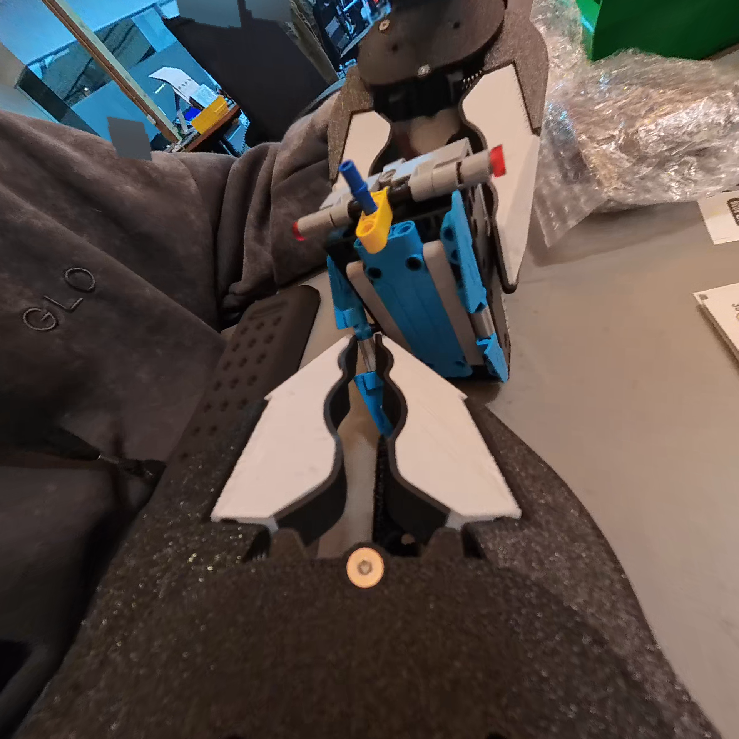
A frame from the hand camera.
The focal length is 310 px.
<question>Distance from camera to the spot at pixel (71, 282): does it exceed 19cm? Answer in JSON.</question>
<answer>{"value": true}</answer>
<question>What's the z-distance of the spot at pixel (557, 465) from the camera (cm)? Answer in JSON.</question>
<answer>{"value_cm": 13.8}</answer>
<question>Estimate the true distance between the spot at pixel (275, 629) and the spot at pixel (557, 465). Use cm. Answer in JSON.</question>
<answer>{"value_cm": 13.5}</answer>
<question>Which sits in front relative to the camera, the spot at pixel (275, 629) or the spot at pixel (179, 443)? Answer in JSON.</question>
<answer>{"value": "spot at pixel (275, 629)"}</answer>
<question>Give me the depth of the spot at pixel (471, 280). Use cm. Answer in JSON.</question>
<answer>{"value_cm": 10.8}</answer>
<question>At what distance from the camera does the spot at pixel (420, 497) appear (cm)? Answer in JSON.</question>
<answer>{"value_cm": 6.7}</answer>
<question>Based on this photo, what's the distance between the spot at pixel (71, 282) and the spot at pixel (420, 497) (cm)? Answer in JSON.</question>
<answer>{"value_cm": 34.0}</answer>
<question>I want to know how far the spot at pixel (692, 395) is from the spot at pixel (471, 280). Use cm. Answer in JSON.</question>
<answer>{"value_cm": 10.8}</answer>
